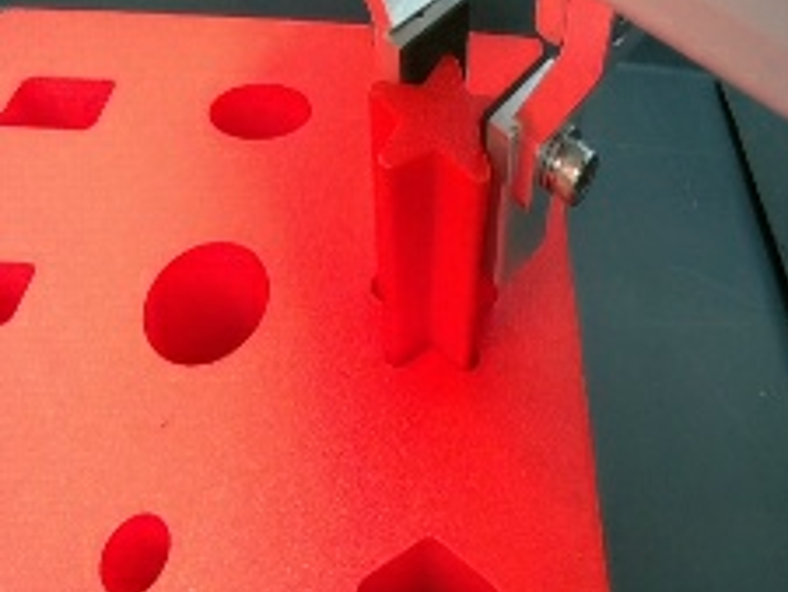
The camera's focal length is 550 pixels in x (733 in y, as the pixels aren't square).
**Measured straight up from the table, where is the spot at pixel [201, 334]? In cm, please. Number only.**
2.2

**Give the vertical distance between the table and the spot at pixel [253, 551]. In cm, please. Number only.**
4.4

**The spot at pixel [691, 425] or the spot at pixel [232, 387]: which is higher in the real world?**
spot at pixel [232, 387]

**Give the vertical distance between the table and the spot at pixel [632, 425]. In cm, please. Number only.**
0.0

